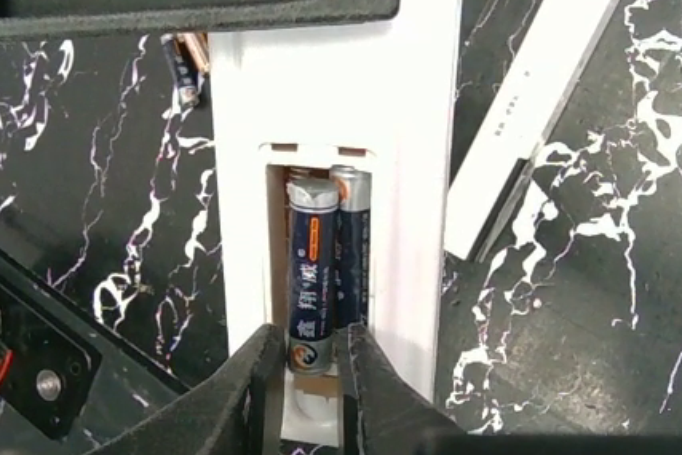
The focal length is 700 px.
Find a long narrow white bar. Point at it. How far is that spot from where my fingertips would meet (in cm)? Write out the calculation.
Where the fingertips would meet: at (306, 340), depth ≈ 14.9 cm
Long narrow white bar: at (543, 75), depth ≈ 29.0 cm
Forward = object depth − fingertip depth = 29.0 − 14.9 = 14.1 cm
Right of the fingertips ≈ 9.2 cm
Down from the fingertips ≈ -9.4 cm
Distance = √(forward² + right² + down²) = √(14.1² + 9.2² + (-9.4)²) = 19.3 cm
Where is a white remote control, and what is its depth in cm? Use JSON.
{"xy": [336, 107], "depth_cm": 13.1}
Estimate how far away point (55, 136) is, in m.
0.435
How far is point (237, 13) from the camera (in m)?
0.117
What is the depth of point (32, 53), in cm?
43.8
